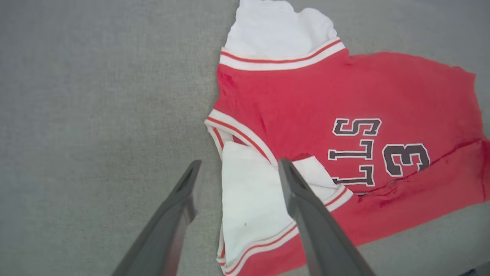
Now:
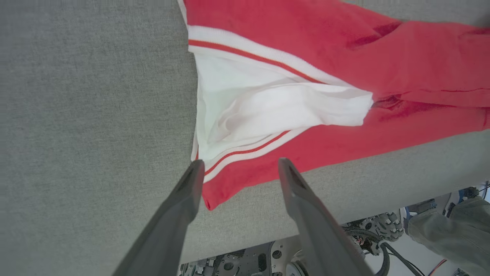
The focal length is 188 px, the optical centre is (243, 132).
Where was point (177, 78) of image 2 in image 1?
[206, 181]
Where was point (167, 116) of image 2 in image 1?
[199, 213]
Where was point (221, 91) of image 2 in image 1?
[242, 190]
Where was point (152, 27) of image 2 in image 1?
[188, 146]
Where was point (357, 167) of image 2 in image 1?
[372, 240]
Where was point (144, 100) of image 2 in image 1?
hidden
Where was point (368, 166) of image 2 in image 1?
[383, 238]
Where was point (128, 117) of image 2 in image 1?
hidden
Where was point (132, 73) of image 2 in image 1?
[172, 182]
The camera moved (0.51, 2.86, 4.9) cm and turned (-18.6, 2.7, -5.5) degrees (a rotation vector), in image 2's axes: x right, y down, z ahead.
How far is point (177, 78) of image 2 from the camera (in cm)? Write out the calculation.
Match in image 1: (206, 181)
Lens distortion: small
With the camera's turn undone = (206, 181) rotated by (18.6, -2.7, 5.5) degrees = (196, 115)
Parallax in y = 115 - 78 = 37 px
Pixels from centre = 115 - 132 = -17 px
Depth = (focal length * move down - pixels from centre * move ahead) / parallax = (188 * 2.86 - (-17) * 4.9) / 37 = (537.68 - (-83.3)) / 37 = 620.98 / 37 = 16.8 cm
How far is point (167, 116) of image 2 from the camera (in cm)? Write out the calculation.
Match in image 1: (199, 213)
Lens distortion: small
With the camera's turn undone = (199, 213) rotated by (18.6, -2.7, 5.5) degrees = (189, 144)
Parallax in y = 144 - 116 = 28 px
Pixels from centre = 144 - 132 = 12 px
Depth = (focal length * move down - pixels from centre * move ahead) / parallax = (188 * 2.86 - 12 * 4.9) / 28 = (537.68 - 58.8) / 28 = 478.88 / 28 = 17.1 cm
